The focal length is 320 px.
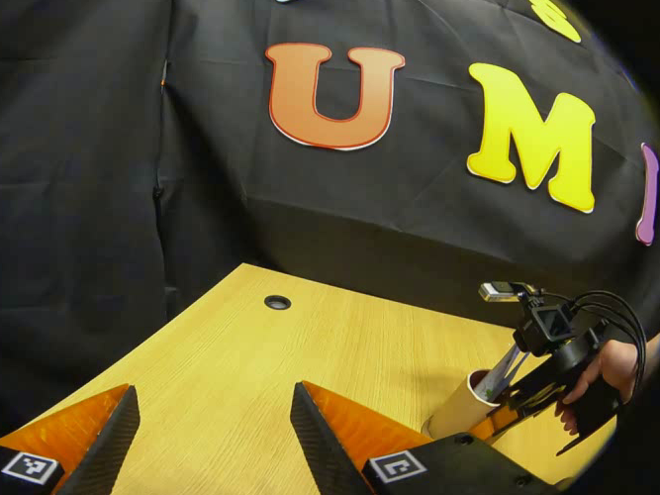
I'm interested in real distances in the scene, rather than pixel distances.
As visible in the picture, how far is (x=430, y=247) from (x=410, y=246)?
0.151ft

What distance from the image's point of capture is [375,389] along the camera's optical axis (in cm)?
41.0

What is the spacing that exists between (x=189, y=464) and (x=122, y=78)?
2.578 feet

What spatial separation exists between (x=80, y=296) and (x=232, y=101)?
24.66 inches

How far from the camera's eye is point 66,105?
1.318ft

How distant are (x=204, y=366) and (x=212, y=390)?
1.92 inches

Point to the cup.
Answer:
[461,406]

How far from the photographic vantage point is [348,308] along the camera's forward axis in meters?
0.627

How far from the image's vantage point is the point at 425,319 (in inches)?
25.24

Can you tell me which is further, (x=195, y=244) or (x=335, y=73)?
(x=195, y=244)

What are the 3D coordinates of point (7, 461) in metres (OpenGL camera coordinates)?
(-0.081, -0.070, -0.031)

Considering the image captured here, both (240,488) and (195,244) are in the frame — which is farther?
(195,244)

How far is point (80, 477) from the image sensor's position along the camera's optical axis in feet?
0.151

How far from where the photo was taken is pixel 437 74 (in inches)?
22.04

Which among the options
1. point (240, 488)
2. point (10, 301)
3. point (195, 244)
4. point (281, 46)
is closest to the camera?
point (240, 488)

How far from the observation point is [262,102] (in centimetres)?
62.8

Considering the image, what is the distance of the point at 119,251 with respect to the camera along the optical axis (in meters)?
0.617

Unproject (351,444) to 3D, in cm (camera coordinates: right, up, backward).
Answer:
(1.4, -7.8, -9.5)
